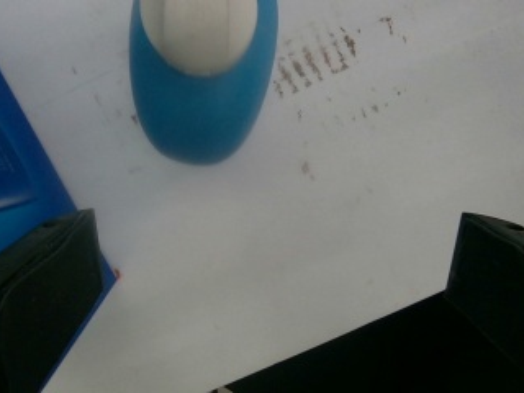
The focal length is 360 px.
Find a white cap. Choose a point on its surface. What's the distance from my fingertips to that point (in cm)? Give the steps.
Where the fingertips would meet: at (268, 220), depth: about 11.4 cm
White cap: at (200, 30), depth: about 9.7 cm
Forward = object depth - fingertip depth = 9.7 - 11.4 = -1.7 cm
Right of the fingertips: about -2.0 cm
Down from the fingertips: about -5.3 cm
Total distance = sqrt(forward^2 + right^2 + down^2) = sqrt((-1.7)^2 + (-2.0)^2 + (-5.3)^2) = 5.9 cm
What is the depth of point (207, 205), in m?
0.302
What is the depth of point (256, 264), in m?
0.315
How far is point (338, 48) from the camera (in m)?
0.281
